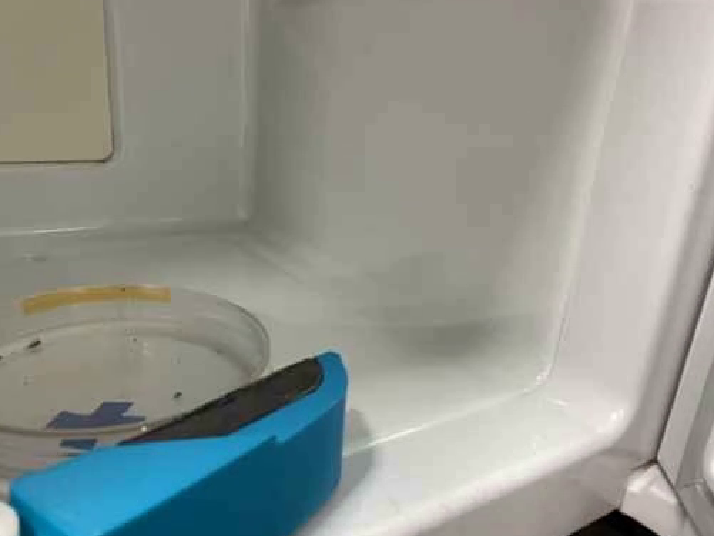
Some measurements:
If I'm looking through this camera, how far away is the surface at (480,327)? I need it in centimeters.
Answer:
approx. 25.3 cm
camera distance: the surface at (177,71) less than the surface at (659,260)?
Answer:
nope
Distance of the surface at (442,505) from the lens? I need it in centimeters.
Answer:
approx. 17.0 cm
